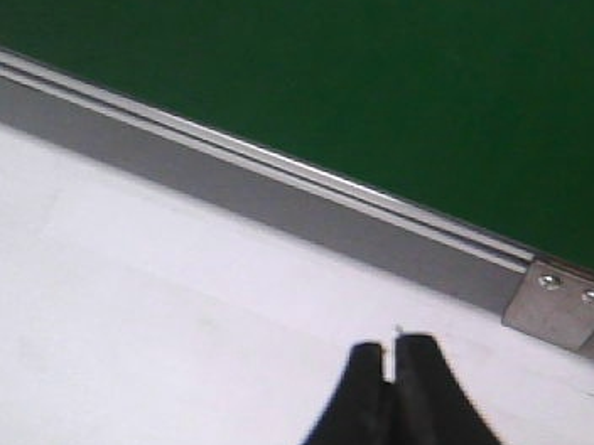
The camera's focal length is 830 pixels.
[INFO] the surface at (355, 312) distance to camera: 35.2 centimeters
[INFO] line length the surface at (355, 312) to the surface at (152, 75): 12.7 centimeters
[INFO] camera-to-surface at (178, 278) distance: 36.1 centimeters
